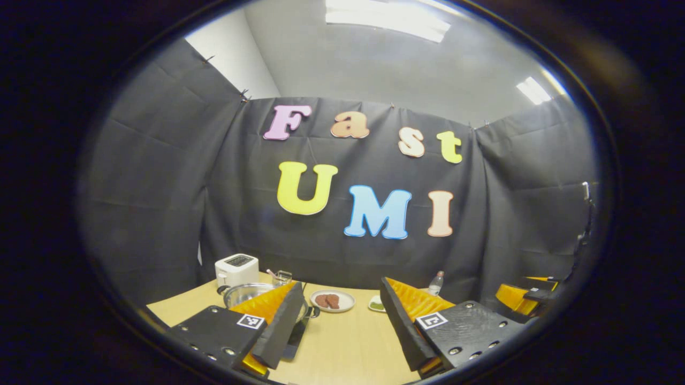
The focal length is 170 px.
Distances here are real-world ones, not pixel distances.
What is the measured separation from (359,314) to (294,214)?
64.7 centimetres

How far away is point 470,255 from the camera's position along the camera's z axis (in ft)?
2.809

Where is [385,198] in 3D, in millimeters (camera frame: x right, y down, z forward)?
(236, 17, 902)

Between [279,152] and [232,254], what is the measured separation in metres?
0.779

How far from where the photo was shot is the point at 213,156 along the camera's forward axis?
90.1 centimetres

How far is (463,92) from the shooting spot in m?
1.644

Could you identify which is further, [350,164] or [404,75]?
[404,75]

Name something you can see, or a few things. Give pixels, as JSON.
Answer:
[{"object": "pale wooden desk", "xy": [342, 347]}]

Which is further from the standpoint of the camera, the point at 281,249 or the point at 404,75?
the point at 404,75

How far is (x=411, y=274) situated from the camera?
2.800 ft

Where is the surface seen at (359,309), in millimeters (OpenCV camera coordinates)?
(76, 543, 568)

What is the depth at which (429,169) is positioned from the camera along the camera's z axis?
36.21 inches

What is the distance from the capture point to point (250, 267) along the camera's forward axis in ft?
2.163

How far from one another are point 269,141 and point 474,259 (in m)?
1.635

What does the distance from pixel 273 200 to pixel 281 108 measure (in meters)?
0.702

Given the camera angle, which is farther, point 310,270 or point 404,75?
point 404,75

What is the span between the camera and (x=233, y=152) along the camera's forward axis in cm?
91.5

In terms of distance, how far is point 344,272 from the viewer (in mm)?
857
